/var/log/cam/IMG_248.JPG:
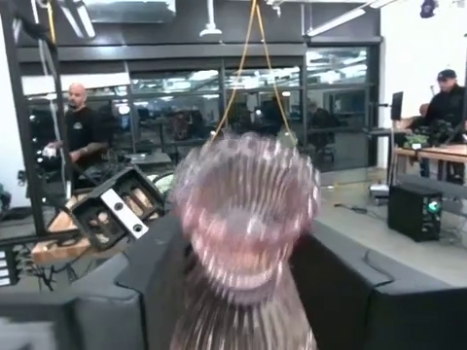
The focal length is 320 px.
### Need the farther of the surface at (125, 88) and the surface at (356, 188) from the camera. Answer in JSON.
{"value": "surface at (356, 188)"}

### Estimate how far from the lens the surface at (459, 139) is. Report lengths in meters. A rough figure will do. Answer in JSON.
{"value_m": 3.3}

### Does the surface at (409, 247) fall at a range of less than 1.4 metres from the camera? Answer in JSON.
{"value": false}

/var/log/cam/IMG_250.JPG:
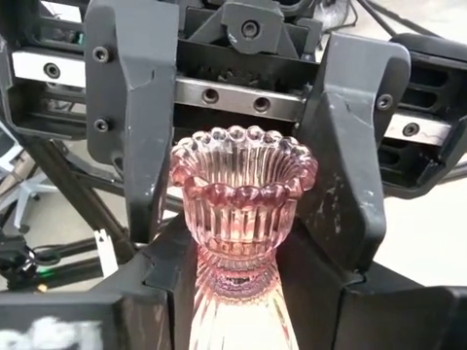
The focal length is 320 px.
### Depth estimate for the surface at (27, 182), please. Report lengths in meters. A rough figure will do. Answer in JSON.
{"value_m": 2.4}

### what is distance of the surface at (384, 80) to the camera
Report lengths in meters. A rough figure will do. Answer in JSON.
{"value_m": 0.1}

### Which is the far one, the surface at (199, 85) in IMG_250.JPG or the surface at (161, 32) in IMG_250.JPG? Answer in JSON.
{"value": "surface at (199, 85) in IMG_250.JPG"}

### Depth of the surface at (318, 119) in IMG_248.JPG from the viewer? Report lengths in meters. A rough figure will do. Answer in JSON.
{"value_m": 4.9}

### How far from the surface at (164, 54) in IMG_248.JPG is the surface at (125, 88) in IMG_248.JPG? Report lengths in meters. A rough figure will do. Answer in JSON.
{"value_m": 0.7}

